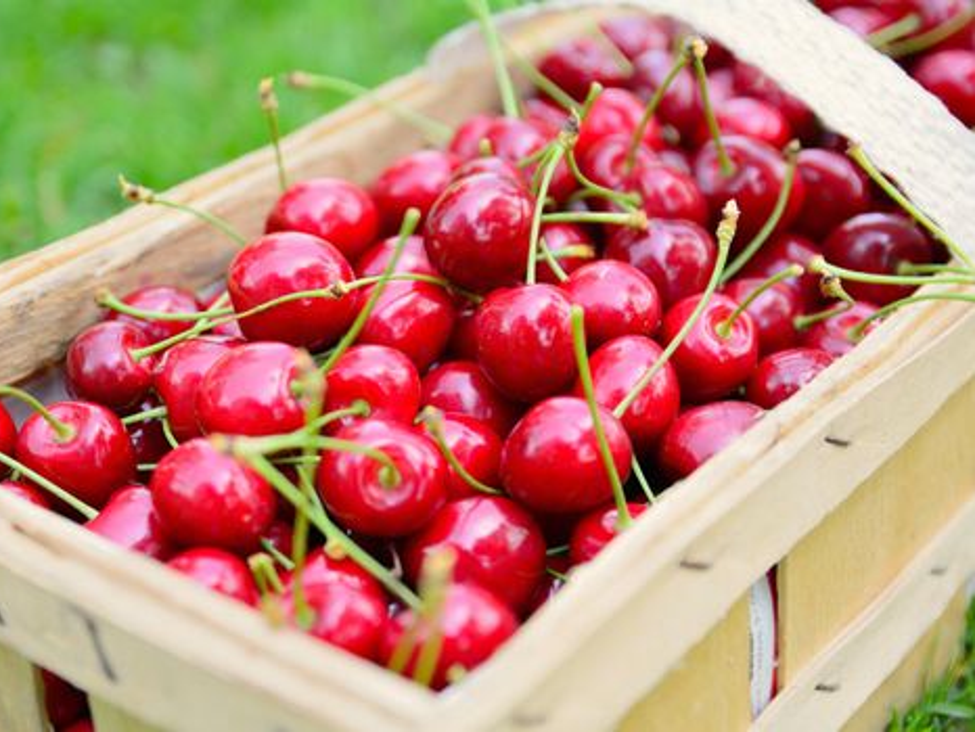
Determine the distance from point [641, 170] to the cherry stem @ [597, 415]. Answer in inches. Roughly is fine. Roughly 5 in.
distance camera the dark red cherry @ [484, 546]
Answer in inches. Roughly is fine. Roughly 16 in.
Give me the range from the camera to point [373, 618]. Answer in inches. Roughly is fine. Roughly 16 in.
Now find how far point [586, 532] is from point [373, 618]. Answer in inches. Roughly is fine. Roughly 2 in.
